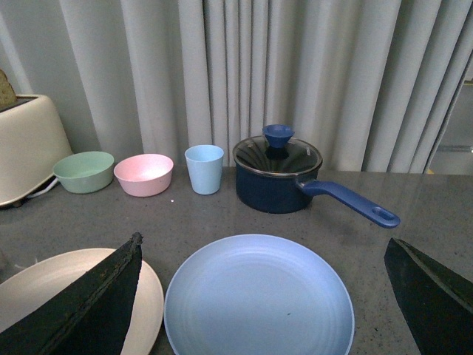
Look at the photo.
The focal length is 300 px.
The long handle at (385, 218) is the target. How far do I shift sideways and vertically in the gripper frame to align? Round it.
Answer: right by 18 centimetres and down by 16 centimetres
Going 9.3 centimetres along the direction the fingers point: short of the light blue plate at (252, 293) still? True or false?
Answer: true
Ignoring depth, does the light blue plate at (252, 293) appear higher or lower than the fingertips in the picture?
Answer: lower
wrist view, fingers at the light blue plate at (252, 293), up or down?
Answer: down
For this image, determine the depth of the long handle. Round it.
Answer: around 37 centimetres
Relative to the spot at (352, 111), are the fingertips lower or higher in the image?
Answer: lower
